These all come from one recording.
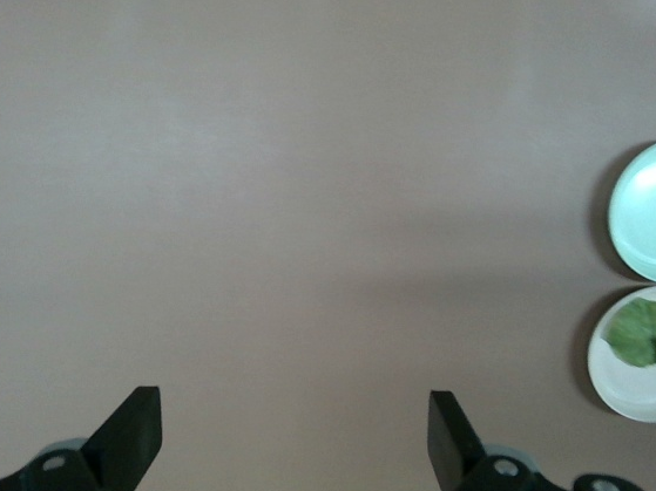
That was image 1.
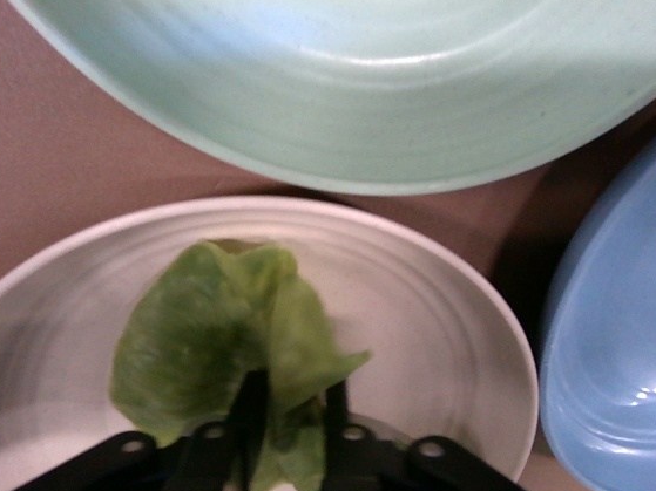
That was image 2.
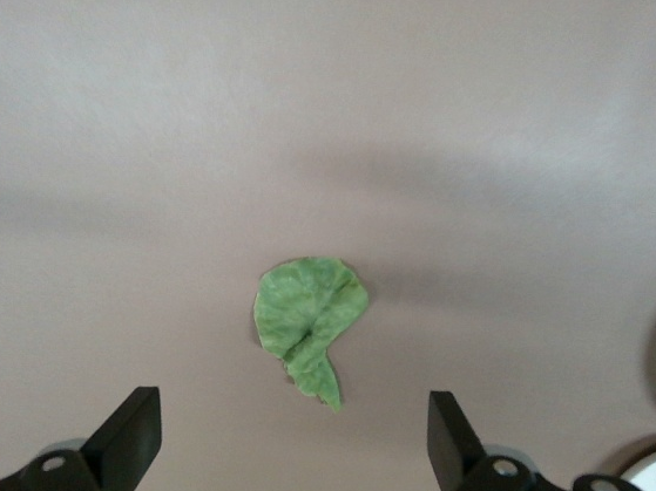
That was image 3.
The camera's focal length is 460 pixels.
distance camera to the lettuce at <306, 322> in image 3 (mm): 415
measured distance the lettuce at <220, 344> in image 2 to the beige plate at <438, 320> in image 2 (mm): 70
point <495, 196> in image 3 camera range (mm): 409
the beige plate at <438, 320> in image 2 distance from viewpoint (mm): 150
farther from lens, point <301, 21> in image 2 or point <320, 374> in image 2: point <320, 374> in image 2
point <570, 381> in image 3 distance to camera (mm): 463
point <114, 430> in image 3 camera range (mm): 123
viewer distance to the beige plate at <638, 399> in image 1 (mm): 660
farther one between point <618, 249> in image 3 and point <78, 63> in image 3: point <618, 249> in image 3
